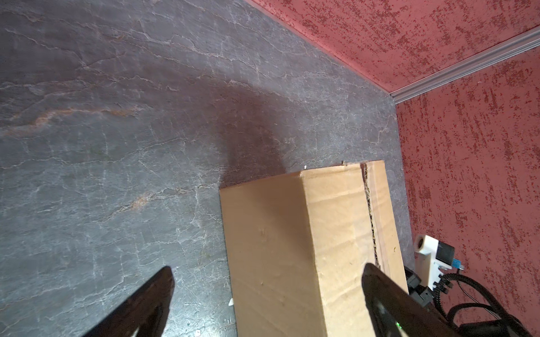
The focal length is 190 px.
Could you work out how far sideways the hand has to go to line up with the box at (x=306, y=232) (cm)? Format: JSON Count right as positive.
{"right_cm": 2.9}

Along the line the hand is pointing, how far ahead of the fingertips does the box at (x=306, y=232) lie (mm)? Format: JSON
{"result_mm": 42}

